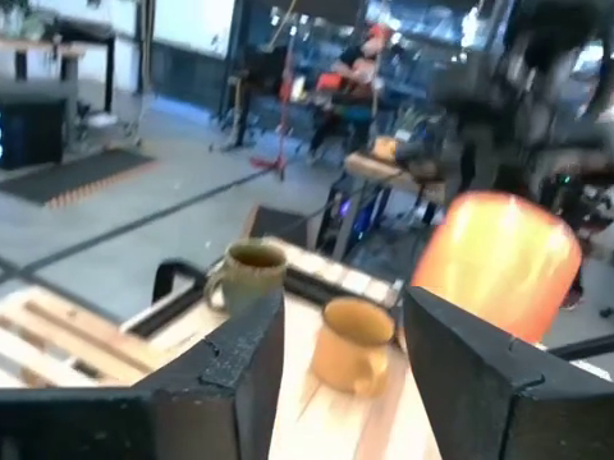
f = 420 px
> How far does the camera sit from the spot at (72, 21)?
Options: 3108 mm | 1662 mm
3108 mm
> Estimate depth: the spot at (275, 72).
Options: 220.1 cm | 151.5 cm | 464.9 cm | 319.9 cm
464.9 cm
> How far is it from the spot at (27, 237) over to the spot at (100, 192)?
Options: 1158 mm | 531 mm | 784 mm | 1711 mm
784 mm
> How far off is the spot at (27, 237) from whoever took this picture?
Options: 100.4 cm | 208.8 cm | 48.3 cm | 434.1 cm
208.8 cm
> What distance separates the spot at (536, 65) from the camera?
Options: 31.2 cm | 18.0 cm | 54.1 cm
31.2 cm
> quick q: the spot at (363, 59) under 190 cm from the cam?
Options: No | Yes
No
